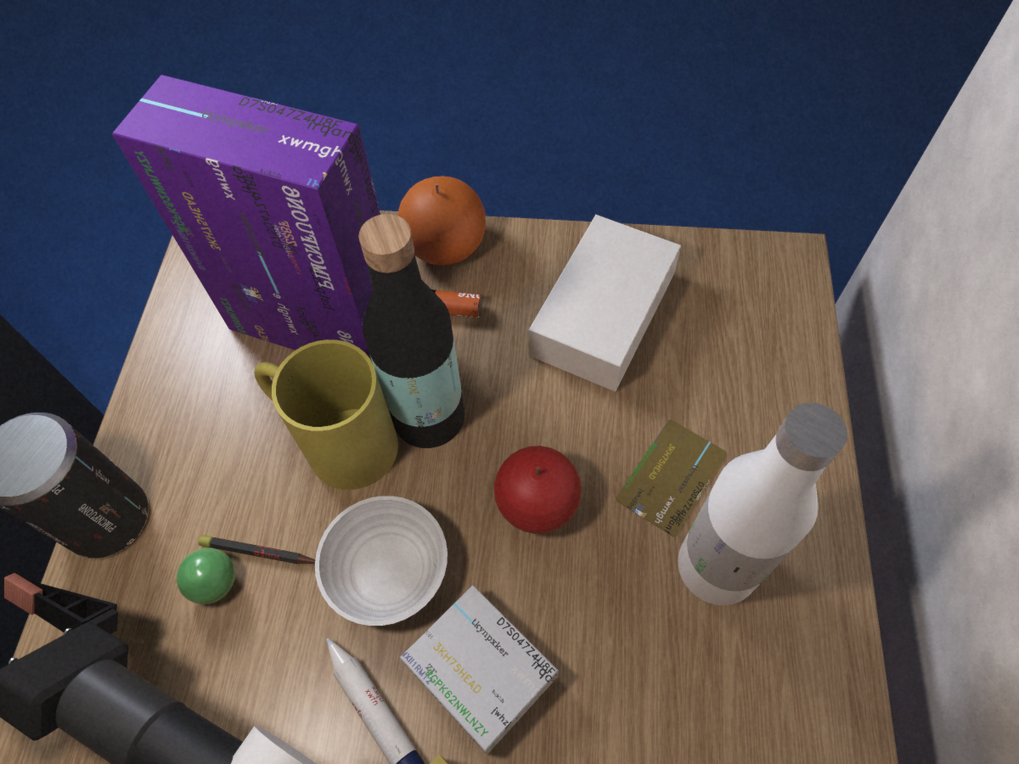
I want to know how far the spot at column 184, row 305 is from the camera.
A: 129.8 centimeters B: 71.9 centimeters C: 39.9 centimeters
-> B
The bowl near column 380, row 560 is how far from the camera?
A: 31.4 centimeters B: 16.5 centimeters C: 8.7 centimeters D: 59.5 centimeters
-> D
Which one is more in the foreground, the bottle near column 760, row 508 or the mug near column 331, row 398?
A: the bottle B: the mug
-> A
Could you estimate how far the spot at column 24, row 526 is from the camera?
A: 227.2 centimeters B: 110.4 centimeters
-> B
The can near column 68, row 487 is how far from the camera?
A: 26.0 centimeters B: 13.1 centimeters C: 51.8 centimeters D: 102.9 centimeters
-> C
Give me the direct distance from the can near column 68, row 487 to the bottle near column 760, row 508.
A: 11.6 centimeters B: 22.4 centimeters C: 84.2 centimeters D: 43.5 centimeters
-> D
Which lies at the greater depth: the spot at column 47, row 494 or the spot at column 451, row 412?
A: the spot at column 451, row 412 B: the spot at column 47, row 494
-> A
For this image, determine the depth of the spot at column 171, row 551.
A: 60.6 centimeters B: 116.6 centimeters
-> A
